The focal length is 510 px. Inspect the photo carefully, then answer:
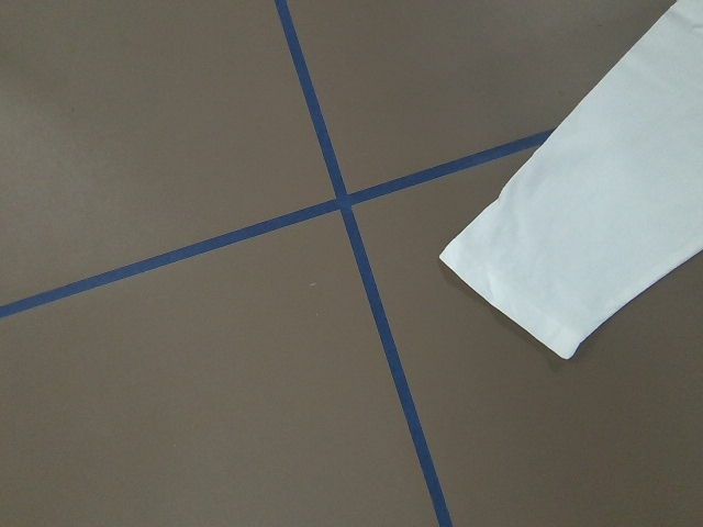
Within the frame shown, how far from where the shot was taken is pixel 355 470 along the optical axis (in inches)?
16.22

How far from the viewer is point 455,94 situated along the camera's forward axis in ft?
1.455

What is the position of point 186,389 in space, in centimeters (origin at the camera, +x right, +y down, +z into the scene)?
(-13.9, 10.3, 42.7)

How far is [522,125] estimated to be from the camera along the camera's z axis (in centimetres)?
43.6

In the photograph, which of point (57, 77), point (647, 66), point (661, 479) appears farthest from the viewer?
point (57, 77)

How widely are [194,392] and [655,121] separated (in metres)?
0.448

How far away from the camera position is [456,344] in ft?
1.373

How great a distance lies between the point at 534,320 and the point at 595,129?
17.1 centimetres

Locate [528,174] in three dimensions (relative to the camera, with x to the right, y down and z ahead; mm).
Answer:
(149, -78, 431)

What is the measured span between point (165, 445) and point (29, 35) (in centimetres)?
39.8

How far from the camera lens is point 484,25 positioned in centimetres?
44.9

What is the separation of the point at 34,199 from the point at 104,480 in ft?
0.830

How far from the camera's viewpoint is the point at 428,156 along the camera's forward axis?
0.439 m

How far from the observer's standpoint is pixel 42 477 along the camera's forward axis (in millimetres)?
427

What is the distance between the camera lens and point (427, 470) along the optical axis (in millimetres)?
410

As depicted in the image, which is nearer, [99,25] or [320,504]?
[320,504]

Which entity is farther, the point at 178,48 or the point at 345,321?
the point at 178,48

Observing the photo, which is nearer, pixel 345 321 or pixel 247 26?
pixel 345 321

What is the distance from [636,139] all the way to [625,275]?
11.5 cm

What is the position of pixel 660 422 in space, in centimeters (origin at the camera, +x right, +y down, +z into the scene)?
(24.3, 12.3, 40.2)

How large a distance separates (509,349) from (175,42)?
0.401 meters

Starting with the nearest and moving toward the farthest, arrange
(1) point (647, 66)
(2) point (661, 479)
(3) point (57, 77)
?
(2) point (661, 479) → (1) point (647, 66) → (3) point (57, 77)

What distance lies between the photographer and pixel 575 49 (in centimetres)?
44.1
